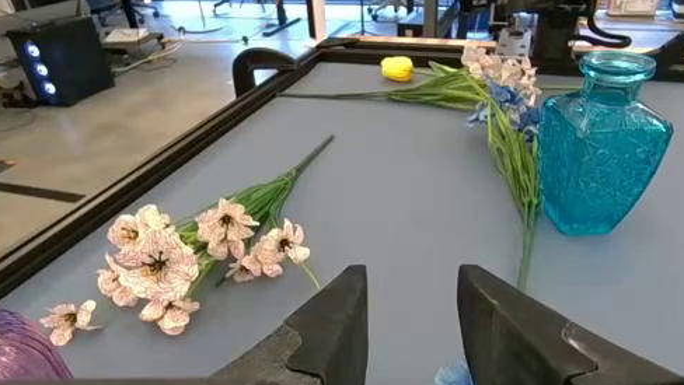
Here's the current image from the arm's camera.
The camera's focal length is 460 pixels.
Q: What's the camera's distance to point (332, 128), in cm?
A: Around 54.0 centimeters.
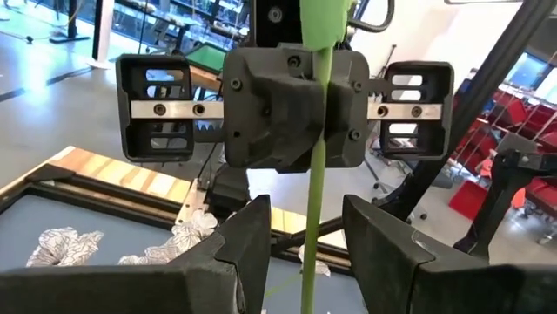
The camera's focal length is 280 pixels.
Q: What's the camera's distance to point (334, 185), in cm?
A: Around 319.9 centimeters.
